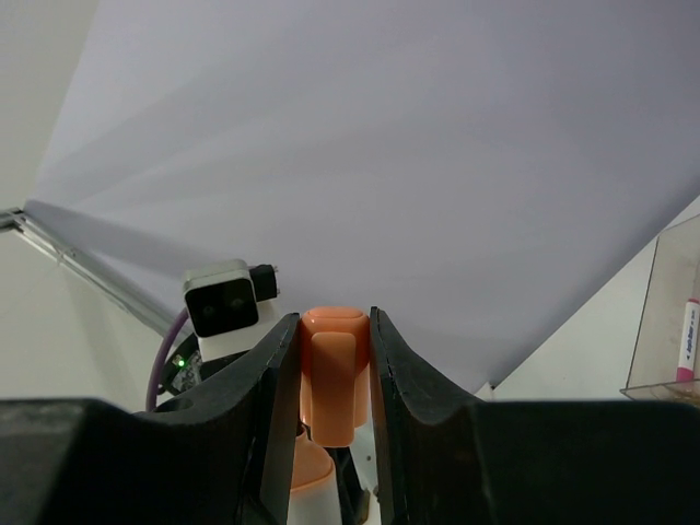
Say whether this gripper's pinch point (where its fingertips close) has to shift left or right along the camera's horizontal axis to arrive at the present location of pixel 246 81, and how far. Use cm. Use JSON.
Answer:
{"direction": "left", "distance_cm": 14.8}

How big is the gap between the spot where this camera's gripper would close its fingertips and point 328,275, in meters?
0.586

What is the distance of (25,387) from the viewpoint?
3.107ft

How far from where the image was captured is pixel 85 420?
34 mm

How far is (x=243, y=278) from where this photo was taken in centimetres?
26.7

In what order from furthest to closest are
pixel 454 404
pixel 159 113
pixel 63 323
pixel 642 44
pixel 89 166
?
pixel 63 323 → pixel 89 166 → pixel 159 113 → pixel 642 44 → pixel 454 404

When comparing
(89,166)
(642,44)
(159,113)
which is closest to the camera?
(642,44)

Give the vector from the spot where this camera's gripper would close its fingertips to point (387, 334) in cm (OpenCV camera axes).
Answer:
(1.5, 0.0, -3.0)

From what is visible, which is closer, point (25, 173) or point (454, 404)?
point (454, 404)

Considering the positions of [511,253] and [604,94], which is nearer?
[604,94]

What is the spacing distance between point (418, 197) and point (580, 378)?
0.347m

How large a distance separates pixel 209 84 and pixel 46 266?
470 millimetres

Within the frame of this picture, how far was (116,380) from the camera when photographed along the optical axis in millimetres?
920

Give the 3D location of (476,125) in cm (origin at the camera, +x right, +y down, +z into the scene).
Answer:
(18.5, -20.9, 64.2)

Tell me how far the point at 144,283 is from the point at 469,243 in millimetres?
586

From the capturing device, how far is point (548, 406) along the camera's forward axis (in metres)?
0.034

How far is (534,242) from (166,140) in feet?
1.975

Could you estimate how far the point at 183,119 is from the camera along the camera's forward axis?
0.658m

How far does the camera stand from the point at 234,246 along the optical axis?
2.411 ft

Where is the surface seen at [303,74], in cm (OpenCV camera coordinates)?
(-6.9, -27.3, 61.7)

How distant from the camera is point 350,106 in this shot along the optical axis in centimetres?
62.7

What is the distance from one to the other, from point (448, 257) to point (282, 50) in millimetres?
402

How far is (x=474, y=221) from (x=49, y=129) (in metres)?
0.705

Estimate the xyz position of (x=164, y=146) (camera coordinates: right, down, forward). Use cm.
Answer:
(-29.7, -18.9, 68.1)

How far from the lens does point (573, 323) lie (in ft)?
2.151

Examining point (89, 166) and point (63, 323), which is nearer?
point (89, 166)

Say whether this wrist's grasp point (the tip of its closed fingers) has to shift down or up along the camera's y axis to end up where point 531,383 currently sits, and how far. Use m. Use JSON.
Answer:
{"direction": "down", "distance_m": 0.159}
